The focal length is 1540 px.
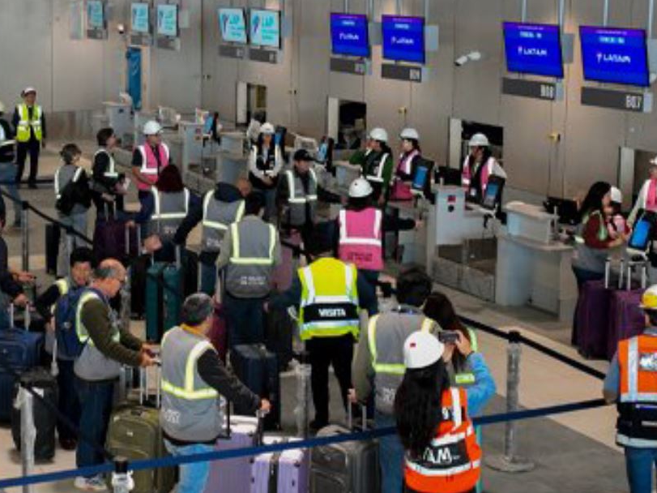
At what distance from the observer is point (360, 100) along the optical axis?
79.8 ft

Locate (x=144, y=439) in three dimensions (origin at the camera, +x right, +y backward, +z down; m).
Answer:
(-1.19, -9.90, 1.25)

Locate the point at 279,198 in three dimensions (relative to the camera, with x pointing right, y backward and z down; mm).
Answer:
(-560, -17419, -544)

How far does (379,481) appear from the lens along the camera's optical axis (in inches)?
374

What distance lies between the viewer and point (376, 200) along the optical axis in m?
20.0

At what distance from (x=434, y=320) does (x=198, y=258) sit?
6922mm

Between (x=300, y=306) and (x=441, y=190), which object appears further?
(x=441, y=190)

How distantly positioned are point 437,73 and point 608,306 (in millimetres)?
8316

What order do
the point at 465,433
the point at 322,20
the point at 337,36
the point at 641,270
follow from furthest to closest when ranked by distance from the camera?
the point at 322,20
the point at 337,36
the point at 641,270
the point at 465,433

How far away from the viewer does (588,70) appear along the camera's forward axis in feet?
53.0

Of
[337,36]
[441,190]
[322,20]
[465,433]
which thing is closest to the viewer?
[465,433]

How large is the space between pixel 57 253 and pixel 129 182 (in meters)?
7.81

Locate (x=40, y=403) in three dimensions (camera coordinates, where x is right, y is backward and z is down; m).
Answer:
(-2.13, -11.27, 1.16)

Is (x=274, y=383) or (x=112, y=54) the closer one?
(x=274, y=383)

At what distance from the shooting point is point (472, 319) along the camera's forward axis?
1633 centimetres

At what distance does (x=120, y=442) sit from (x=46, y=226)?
463 inches

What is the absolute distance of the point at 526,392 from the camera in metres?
13.4

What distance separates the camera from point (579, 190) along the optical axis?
1917 cm

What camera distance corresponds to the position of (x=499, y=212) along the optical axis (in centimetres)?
1831

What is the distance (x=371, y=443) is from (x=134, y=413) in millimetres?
1633

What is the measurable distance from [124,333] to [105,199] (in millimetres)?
8317

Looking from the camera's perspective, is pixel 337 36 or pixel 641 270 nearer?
pixel 641 270

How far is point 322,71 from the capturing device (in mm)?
25291
